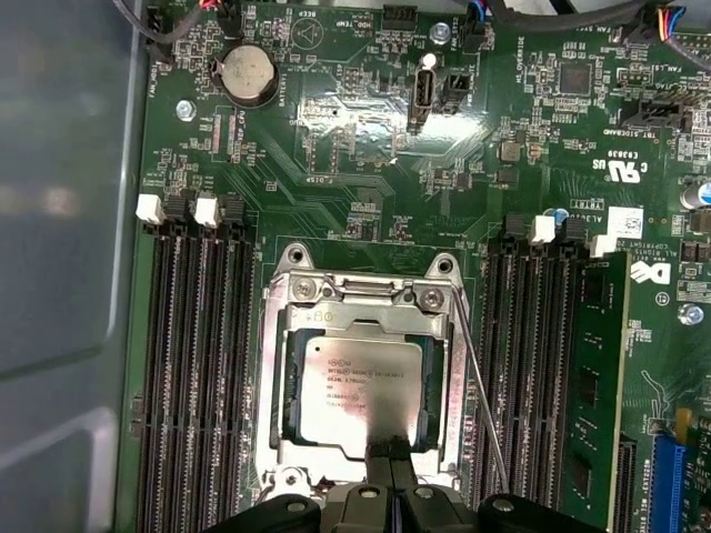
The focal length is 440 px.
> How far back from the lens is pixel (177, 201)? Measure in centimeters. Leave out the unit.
14.9
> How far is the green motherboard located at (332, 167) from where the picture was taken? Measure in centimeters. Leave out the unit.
16.6
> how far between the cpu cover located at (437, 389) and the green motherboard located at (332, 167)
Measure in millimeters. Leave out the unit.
92
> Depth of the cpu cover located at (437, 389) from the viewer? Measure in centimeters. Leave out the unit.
16.3
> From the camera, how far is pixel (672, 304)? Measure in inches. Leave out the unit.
6.4
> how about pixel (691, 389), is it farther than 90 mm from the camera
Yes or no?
Yes
